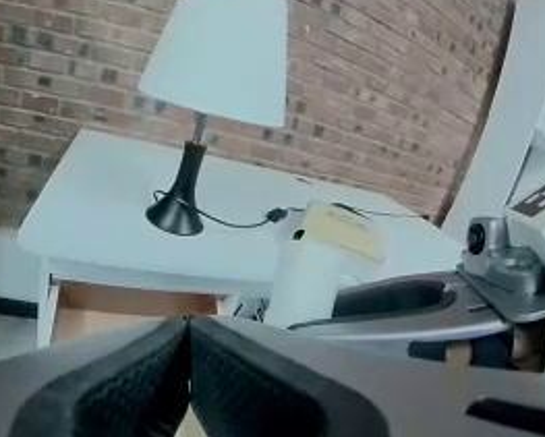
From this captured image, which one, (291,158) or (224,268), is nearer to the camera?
(224,268)

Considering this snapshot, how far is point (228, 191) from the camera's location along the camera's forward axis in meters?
0.75

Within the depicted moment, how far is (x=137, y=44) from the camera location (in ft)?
2.40

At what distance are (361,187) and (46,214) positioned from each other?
1.25 meters

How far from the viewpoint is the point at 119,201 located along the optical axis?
488 mm

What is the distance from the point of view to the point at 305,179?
1164 millimetres

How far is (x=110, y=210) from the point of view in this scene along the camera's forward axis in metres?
0.45

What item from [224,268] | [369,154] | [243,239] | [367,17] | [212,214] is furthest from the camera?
[369,154]

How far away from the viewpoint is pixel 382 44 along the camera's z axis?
1.10 m

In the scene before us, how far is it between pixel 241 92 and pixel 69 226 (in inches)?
11.58

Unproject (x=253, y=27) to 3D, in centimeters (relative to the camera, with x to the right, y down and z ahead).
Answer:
(-1.3, -22.9, 33.9)

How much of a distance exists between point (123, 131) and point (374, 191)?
1087 mm

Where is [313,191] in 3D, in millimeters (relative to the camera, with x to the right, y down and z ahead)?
(135, -86, 1042)

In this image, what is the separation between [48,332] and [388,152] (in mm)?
1366

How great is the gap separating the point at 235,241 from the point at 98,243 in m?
0.23

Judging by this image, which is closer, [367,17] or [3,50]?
[3,50]

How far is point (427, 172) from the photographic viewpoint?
1.56 meters

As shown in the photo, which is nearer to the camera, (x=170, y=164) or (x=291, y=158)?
(x=170, y=164)

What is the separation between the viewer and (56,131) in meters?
0.74

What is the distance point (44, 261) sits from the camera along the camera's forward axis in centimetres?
37.4

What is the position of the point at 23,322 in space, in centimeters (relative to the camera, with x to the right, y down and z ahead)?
(-87.2, 42.2, 90.1)

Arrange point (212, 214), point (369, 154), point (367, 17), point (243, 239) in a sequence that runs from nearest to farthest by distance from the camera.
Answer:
1. point (243, 239)
2. point (212, 214)
3. point (367, 17)
4. point (369, 154)

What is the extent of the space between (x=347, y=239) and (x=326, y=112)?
0.67m
